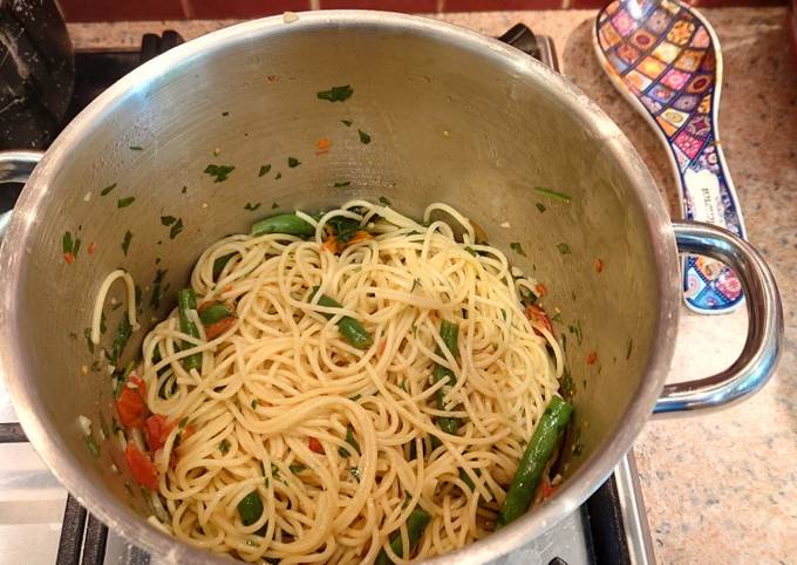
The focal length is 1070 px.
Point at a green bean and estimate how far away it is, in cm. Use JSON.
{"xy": [535, 461], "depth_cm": 50.6}
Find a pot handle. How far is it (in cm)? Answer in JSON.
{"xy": [758, 322], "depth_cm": 43.7}
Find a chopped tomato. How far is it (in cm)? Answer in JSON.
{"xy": [133, 403], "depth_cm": 51.9}
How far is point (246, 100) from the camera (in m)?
0.525
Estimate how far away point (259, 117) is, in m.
0.537
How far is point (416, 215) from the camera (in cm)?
59.6
